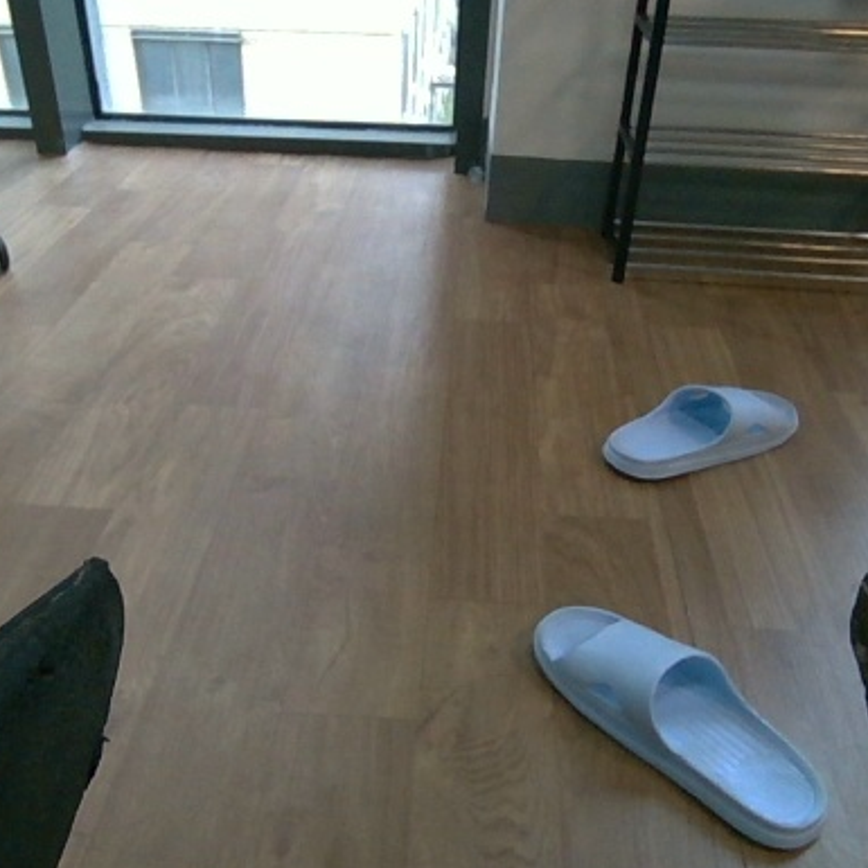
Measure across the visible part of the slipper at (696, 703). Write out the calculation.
Physical span ~ 9.0 cm
Opposite edges: (652, 764), (723, 668)
Span in the image = sqrt((723 - 652)**2 + (764 - 668)**2) = 119 px
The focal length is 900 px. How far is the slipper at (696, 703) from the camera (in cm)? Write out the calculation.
Depth = focal length * physical span / span in the image = 900 * 9.0 / 119 = 68.1 cm
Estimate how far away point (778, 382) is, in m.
1.12
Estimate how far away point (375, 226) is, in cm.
155.2
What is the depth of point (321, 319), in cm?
124.6
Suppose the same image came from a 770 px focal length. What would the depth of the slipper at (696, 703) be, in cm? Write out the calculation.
Depth = focal length * physical span / span in the image = 770 * 9.0 / 119 = 58.2 cm
